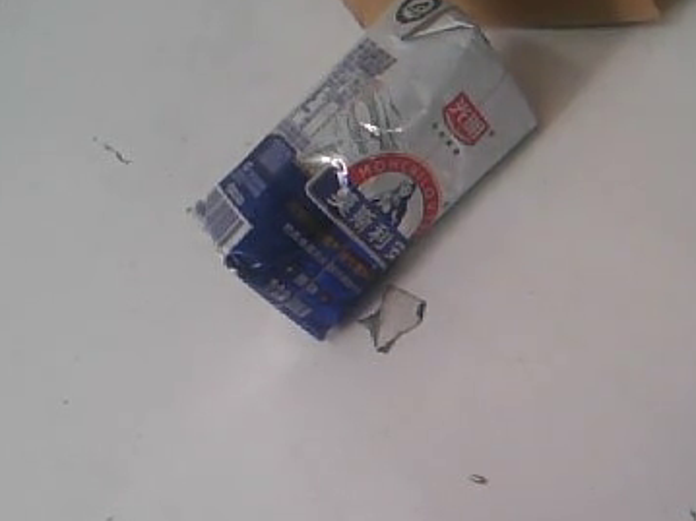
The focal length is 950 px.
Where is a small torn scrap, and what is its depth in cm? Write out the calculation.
Location: (402, 314)
Edge pixels: (371, 338), (414, 296)
Span in pixels = √((414 − 371)² + (338 − 296)²) = 60 px
True span ≈ 1.8 cm
Distance from the camera = focal length × true span / span in pixels = 950 × 1.8 / 60 = 28.5 cm
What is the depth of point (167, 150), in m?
0.40
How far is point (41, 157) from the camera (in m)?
0.46
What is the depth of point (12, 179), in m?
0.47
